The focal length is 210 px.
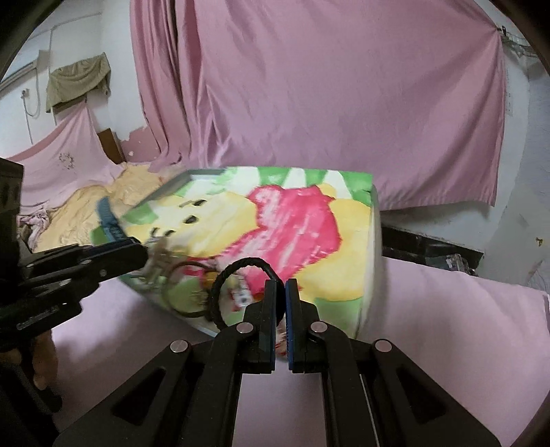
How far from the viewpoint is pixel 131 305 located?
18.3 centimetres

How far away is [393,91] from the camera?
0.58 m

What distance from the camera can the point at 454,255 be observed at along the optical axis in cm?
90.2

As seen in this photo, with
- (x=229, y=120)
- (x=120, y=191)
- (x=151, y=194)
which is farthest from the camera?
(x=120, y=191)

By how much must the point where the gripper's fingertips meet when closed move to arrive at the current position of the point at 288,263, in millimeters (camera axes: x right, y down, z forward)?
(11, -4, 86)

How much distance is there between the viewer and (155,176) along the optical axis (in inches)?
55.22

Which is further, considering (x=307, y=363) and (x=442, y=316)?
(x=442, y=316)

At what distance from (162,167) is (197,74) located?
34.54 inches

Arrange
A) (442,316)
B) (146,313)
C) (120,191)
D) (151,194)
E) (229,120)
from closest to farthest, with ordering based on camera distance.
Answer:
(442,316) < (146,313) < (151,194) < (229,120) < (120,191)

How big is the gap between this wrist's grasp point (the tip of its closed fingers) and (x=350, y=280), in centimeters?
9.0

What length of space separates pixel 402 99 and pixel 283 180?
69.6 centimetres

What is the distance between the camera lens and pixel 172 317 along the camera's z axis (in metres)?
0.17

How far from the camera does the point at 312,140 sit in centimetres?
82.5

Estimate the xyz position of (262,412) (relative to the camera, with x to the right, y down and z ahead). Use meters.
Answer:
(-0.010, 0.127, 0.108)

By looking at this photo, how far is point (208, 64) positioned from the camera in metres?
0.73

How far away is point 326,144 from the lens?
2.688ft

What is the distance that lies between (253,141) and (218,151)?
6.40 inches

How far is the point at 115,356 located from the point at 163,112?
1691 mm

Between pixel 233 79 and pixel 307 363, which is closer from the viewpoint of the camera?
pixel 307 363

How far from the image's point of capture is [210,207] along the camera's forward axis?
0.31 m

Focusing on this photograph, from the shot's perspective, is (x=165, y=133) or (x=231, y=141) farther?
(x=165, y=133)

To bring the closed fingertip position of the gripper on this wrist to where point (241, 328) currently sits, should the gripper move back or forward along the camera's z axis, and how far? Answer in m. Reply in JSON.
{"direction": "back", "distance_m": 0.054}

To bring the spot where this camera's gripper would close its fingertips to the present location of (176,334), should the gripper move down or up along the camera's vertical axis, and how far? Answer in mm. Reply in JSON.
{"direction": "down", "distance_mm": 56}

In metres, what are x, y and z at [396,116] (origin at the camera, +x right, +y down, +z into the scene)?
(0.467, -0.452, 0.636)

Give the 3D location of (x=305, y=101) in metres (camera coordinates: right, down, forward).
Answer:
(0.117, -0.537, 0.744)

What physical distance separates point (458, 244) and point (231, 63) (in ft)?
4.97

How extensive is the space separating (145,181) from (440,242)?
2.06 meters
